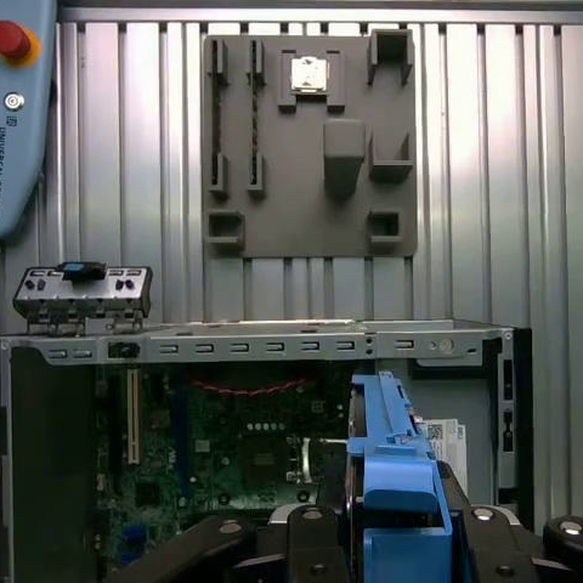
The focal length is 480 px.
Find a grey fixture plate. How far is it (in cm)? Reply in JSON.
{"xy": [309, 146], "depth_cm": 46.6}
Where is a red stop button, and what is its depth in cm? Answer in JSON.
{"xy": [9, 40], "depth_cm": 41.0}
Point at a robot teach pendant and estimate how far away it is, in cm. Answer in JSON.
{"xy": [3, 122], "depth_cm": 42.6}
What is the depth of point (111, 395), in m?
0.446
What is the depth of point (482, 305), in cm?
48.0
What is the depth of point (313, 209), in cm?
46.8
